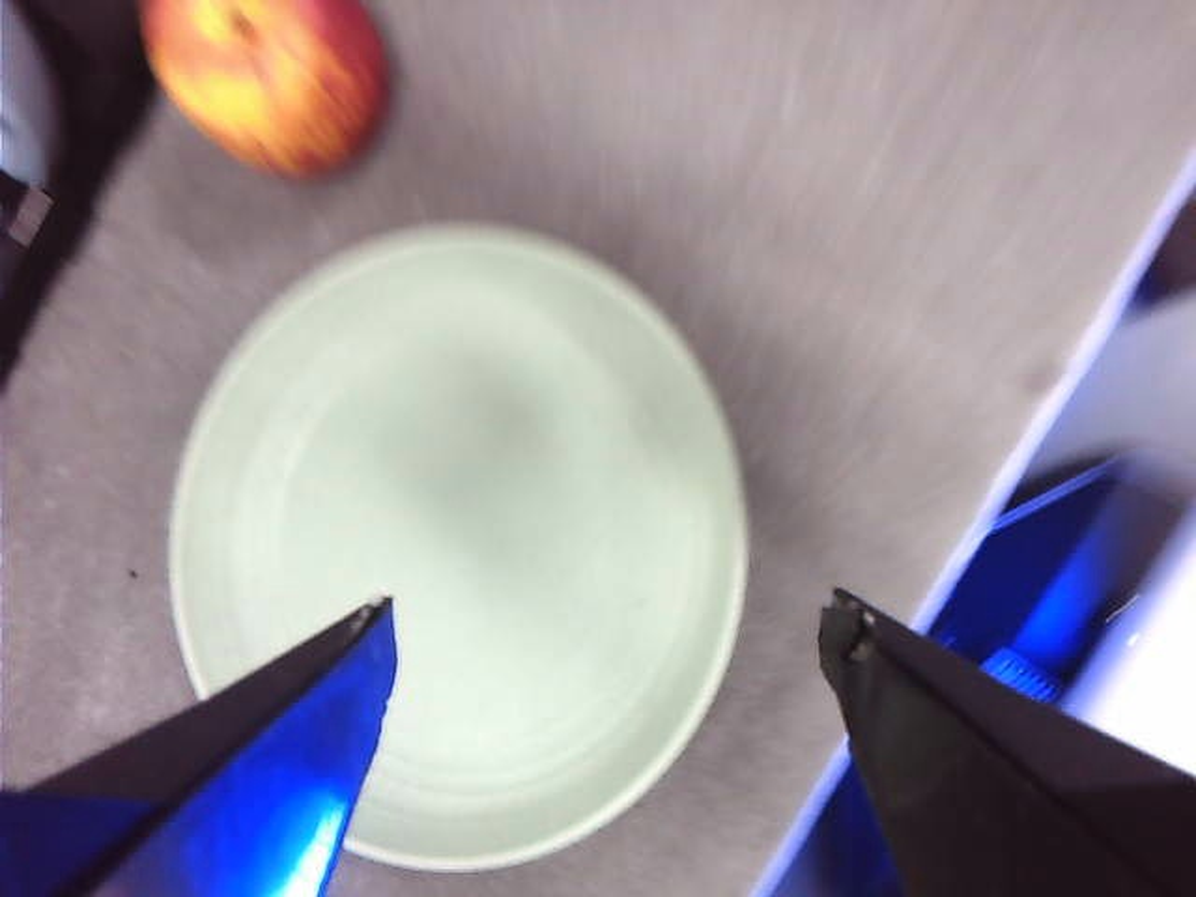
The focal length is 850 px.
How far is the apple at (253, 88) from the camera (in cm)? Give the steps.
True size ≈ 7.0 cm
Edge pixels: (165, 88), (385, 88)
Size in the image = 385 - 165 = 220 px
Depth = focal length * true size / size in the image = 850 * 7.0 / 220 = 27.0 cm
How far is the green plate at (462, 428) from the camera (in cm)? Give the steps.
True size ≈ 20.0 cm
Edge pixels: (256, 325), (676, 755)
Size in the image = sqrt((676 - 256)^2 + (755 - 325)^2) = 601 px
Depth = focal length * true size / size in the image = 850 * 20.0 / 601 = 28.3 cm
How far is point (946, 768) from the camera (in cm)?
7.7
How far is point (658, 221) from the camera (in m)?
0.286
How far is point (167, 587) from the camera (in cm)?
32.9
